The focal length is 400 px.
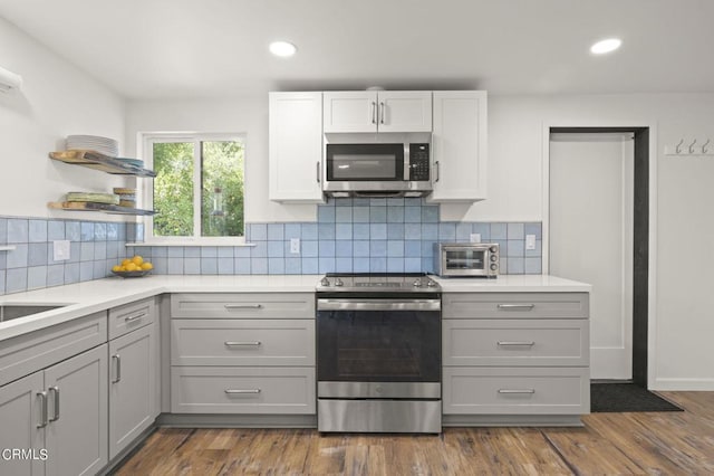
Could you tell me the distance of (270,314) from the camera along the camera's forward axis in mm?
2410

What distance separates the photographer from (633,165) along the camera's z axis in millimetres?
3125

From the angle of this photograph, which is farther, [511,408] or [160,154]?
[160,154]

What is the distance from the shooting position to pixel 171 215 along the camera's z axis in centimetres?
318

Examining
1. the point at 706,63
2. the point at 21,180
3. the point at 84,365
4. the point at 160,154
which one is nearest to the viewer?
the point at 84,365

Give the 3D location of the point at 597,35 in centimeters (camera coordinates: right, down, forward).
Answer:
(128, -108, 215)

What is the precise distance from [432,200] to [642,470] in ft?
6.09

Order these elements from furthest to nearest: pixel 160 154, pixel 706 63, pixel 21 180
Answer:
1. pixel 160 154
2. pixel 706 63
3. pixel 21 180

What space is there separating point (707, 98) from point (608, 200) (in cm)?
101

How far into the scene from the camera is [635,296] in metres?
3.13

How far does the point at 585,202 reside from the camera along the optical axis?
3.14 meters

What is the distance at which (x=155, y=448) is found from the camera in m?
2.23

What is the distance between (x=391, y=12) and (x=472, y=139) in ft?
3.47

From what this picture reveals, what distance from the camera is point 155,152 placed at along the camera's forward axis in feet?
10.4

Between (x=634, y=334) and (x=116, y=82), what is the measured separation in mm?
4248

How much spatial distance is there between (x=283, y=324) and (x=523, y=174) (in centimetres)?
207

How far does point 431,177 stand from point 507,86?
91 centimetres

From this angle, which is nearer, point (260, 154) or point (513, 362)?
point (513, 362)

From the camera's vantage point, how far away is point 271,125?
271 cm

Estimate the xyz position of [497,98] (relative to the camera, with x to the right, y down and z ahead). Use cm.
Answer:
(106, -105, 304)

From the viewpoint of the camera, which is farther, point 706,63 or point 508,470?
point 706,63

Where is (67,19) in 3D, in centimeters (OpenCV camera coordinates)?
(-143, -108, 200)

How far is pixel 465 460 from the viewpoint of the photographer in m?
2.10
